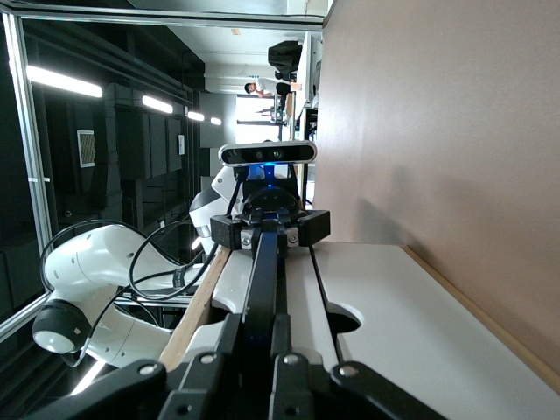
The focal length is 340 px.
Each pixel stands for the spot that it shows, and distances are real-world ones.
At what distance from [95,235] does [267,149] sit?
1.250 feet

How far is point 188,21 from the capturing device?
126.4 centimetres

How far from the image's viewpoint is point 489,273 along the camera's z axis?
0.233 m

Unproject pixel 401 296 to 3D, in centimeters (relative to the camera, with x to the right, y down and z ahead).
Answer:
(8.7, 6.2, 24.7)

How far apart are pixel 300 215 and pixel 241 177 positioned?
0.086 metres

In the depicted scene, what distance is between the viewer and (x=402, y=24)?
0.422m

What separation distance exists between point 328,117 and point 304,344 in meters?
0.950

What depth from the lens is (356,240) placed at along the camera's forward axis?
24.51 inches

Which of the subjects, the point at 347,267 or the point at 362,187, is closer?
the point at 347,267

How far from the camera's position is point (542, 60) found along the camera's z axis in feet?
0.629

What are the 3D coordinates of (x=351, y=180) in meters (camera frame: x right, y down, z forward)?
(0.141, -0.063, 0.692)

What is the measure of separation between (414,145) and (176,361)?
0.322 meters

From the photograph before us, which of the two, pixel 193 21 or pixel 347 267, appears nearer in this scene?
pixel 347 267

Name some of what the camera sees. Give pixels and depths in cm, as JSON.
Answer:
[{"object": "handle", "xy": [261, 280], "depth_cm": 17.8}]

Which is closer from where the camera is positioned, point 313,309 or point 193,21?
point 313,309

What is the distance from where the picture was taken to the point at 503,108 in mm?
224

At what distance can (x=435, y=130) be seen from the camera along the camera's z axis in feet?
1.061

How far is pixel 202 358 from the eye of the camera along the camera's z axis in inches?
4.68
